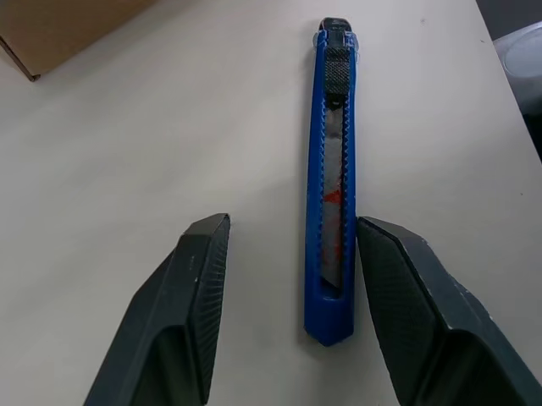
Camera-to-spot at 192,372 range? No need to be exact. 0.06m.
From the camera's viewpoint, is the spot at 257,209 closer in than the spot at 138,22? Yep.
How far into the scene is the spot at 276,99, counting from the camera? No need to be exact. 0.12m.
